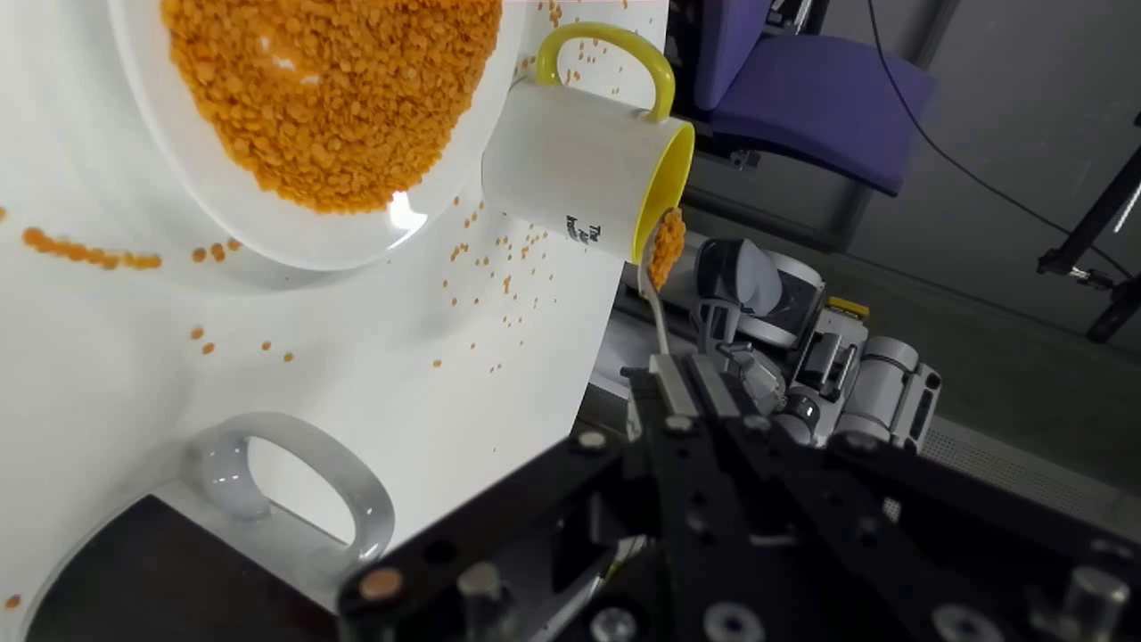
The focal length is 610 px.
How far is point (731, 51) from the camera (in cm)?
145.2
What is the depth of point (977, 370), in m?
2.349
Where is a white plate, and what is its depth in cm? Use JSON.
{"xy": [310, 242], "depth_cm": 21.8}
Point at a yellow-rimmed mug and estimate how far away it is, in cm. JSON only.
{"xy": [588, 157], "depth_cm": 31.0}
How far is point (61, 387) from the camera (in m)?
0.170
